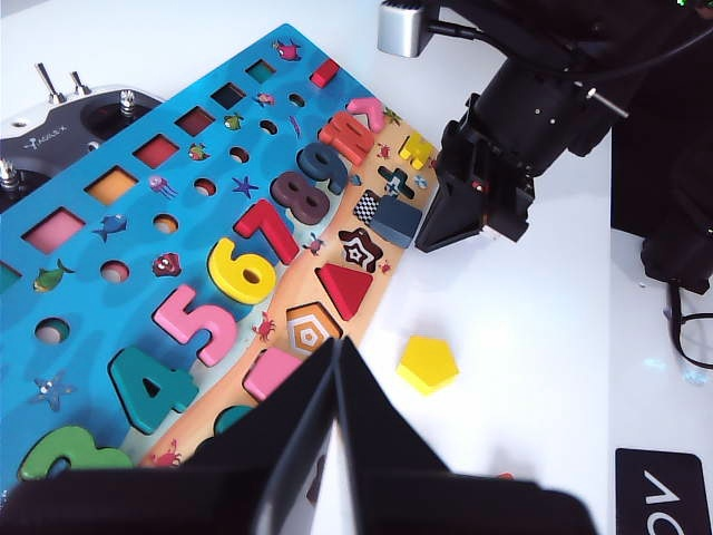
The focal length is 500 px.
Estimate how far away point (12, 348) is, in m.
0.215
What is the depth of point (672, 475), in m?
0.349
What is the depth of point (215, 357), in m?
0.253
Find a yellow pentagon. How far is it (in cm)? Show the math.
Location: (427, 365)
Edges: (406, 344), (450, 382)
Apparent span = √((450 - 406)² + (382 - 344)²) = 58 px
True span ≈ 3.4 cm
Depth = focal length · true span / apparent span = 500 · 3.4 / 58 = 29.3 cm
